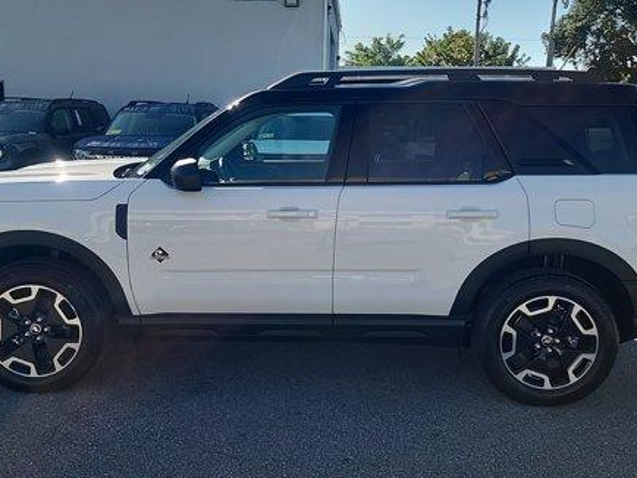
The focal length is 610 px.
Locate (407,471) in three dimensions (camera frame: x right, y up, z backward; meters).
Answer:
(0.43, -1.12, -2.98)

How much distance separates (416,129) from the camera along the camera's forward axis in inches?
139

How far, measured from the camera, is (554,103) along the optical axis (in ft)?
11.5

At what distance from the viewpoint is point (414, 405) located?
143 inches

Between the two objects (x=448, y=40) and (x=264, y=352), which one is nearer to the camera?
(x=264, y=352)

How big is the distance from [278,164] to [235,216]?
2.57ft

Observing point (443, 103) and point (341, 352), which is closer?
point (443, 103)

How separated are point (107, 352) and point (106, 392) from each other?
532 mm

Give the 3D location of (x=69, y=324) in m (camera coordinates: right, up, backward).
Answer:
(-1.47, -0.50, -3.62)

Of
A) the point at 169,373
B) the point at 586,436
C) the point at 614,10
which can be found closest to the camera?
the point at 586,436

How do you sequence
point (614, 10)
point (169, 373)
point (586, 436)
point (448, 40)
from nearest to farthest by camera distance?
1. point (586, 436)
2. point (169, 373)
3. point (614, 10)
4. point (448, 40)

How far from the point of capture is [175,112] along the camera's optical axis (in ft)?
33.5

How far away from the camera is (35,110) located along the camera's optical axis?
33.8 feet

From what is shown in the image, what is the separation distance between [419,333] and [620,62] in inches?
1303

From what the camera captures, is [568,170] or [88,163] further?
[88,163]

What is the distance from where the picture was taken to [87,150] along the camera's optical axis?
28.5 ft

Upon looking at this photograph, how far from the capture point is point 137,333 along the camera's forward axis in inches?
145

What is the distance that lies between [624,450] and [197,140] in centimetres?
286

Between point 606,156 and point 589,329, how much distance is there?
100 centimetres

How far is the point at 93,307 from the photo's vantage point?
357cm

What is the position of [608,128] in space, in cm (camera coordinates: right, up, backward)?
(169, 65, -353)

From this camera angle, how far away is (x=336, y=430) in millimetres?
3351

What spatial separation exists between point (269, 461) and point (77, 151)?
6.94 m
